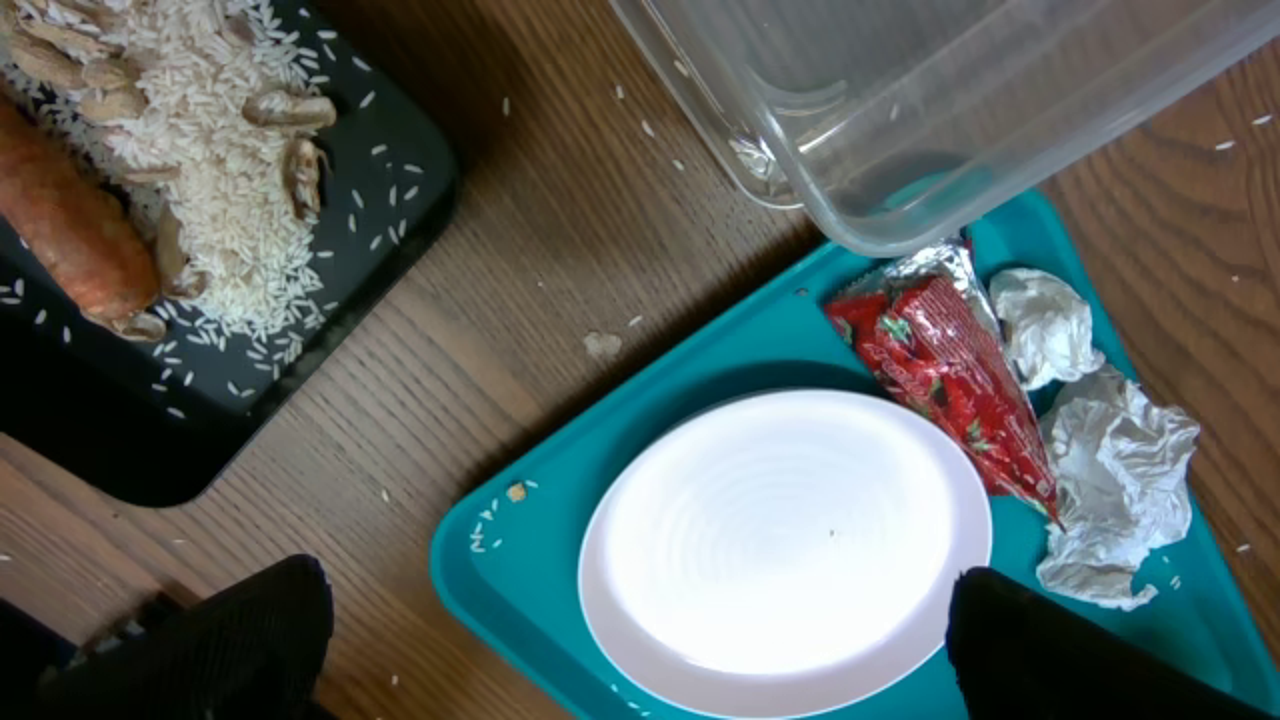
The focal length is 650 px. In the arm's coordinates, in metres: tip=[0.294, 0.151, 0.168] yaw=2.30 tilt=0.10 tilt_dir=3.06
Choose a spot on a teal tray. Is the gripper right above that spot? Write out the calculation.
Teal tray: at (771, 347)
Spot straight below the gripper: (609, 277)
Error right in the picture ~ 0.066 m
Error up in the picture ~ -0.028 m
Picture right, in the arm's axes = (cos(yaw), sin(yaw)) = (cos(2.30), sin(2.30)) = (-0.666, 0.746)
Picture up, in the arm's axes = (-sin(yaw), cos(yaw)) = (-0.746, -0.666)
Move = error right * picture right + error up * picture up = 0.066 * (-0.666, 0.746) + (-0.028) * (-0.746, -0.666) = (-0.023, 0.068) m
New position = tip + move = (0.294, 0.151) + (-0.023, 0.068) = (0.271, 0.219) m
Length of the move = sqrt((-0.023)**2 + 0.068**2) = 0.072 m
Lined up (within 0.02 m)? 0.072 >= 0.02, so no
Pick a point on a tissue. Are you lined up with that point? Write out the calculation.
Tissue: at (1117, 441)
Spot straight below the gripper: (609, 277)
Error right in the picture ~ 0.197 m
Error up in the picture ~ -0.055 m
Picture right, in the arm's axes = (cos(yaw), sin(yaw)) = (cos(2.30), sin(2.30)) = (-0.666, 0.746)
Picture up, in the arm's axes = (-sin(yaw), cos(yaw)) = (-0.746, -0.666)
Move = error right * picture right + error up * picture up = 0.197 * (-0.666, 0.746) + (-0.055) * (-0.746, -0.666) = (-0.090, 0.184) m
New position = tip + move = (0.294, 0.151) + (-0.090, 0.184) = (0.204, 0.335) m
Length of the move = sqrt((-0.090)**2 + 0.184**2) = 0.205 m
Lined up (within 0.02 m)? 0.205 >= 0.02, so no
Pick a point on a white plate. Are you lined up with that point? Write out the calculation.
White plate: at (789, 531)
Spot straight below the gripper: (609, 277)
Error right in the picture ~ 0.082 m
Error up in the picture ~ -0.119 m
Picture right, in the arm's axes = (cos(yaw), sin(yaw)) = (cos(2.30), sin(2.30)) = (-0.666, 0.746)
Picture up, in the arm's axes = (-sin(yaw), cos(yaw)) = (-0.746, -0.666)
Move = error right * picture right + error up * picture up = 0.082 * (-0.666, 0.746) + (-0.119) * (-0.746, -0.666) = (0.034, 0.140) m
New position = tip + move = (0.294, 0.151) + (0.034, 0.140) = (0.328, 0.291) m
Length of the move = sqrt(0.034**2 + 0.140**2) = 0.144 m
Lined up (within 0.02 m)? 0.144 >= 0.02, so no
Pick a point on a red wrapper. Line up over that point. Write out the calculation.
Red wrapper: at (905, 319)
Spot straight below the gripper: (609, 277)
Error right in the picture ~ 0.108 m
Error up in the picture ~ -0.008 m
Picture right, in the arm's axes = (cos(yaw), sin(yaw)) = (cos(2.30), sin(2.30)) = (-0.666, 0.746)
Picture up, in the arm's axes = (-sin(yaw), cos(yaw)) = (-0.746, -0.666)
Move = error right * picture right + error up * picture up = 0.108 * (-0.666, 0.746) + (-0.008) * (-0.746, -0.666) = (-0.066, 0.086) m
New position = tip + move = (0.294, 0.151) + (-0.066, 0.086) = (0.228, 0.237) m
Length of the move = sqrt((-0.066)**2 + 0.086**2) = 0.108 m
Lined up before moving (within 0.02 m)? 0.108 >= 0.02, so no
